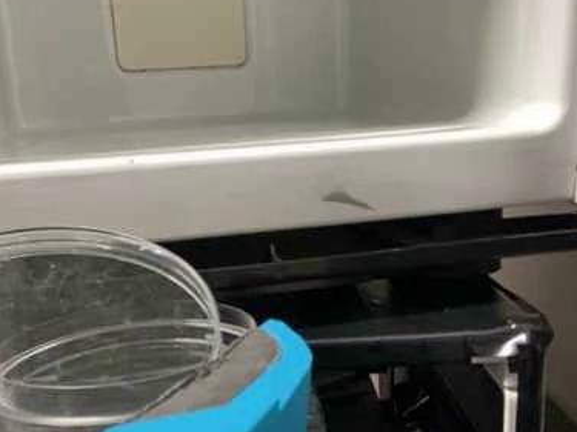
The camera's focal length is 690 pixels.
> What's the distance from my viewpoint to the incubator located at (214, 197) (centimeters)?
28.5 cm.
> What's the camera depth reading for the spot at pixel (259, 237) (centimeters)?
30.1 cm.
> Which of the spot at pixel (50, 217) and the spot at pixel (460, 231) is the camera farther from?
The spot at pixel (460, 231).
